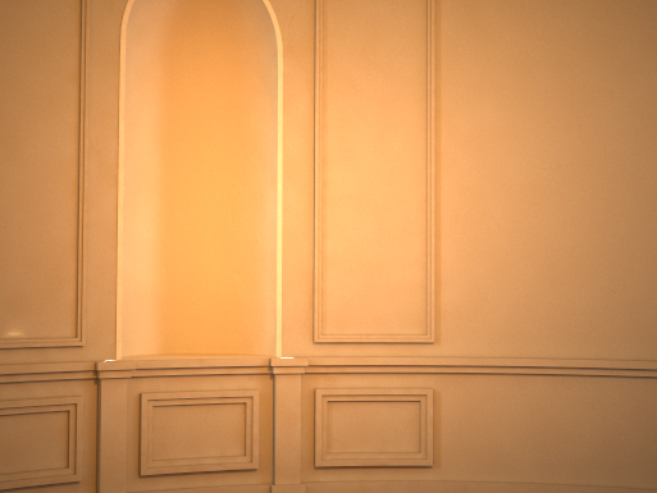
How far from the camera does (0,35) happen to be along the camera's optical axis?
5743mm

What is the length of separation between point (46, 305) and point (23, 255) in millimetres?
290

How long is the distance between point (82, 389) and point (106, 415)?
0.62 ft

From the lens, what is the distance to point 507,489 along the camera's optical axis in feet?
21.4

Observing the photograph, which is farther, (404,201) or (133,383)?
(404,201)

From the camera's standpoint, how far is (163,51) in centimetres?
675

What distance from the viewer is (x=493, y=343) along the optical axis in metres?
6.61

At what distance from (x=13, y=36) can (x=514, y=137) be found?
286cm

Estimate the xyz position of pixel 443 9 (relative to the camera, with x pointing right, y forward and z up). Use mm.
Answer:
(677, 6698, 1395)

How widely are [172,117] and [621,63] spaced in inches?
104

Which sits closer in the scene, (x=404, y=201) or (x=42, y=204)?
(x=42, y=204)

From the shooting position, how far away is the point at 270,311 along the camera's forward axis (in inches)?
259

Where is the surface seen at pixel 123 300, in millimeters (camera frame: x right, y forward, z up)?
(-1165, 6427, -306)

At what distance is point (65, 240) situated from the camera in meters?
5.96

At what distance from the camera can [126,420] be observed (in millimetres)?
6071

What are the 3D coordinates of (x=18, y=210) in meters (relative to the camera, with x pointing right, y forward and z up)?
(-1.59, 5.79, 0.18)

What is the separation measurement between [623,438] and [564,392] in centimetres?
41

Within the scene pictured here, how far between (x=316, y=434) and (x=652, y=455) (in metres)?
1.88

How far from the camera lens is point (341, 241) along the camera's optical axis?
21.6 ft

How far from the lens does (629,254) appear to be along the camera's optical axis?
6471 mm
